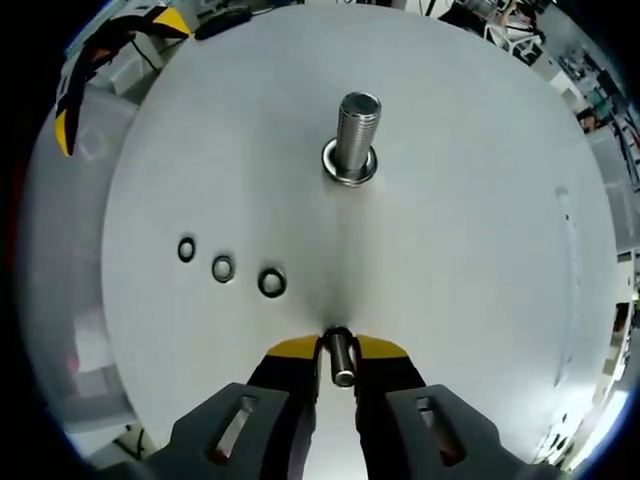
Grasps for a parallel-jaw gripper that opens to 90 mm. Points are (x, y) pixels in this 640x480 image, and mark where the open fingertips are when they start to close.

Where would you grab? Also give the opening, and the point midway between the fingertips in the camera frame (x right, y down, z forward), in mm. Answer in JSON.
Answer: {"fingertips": [[316, 134], [391, 148]], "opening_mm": 43, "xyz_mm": [14, -58, 108]}

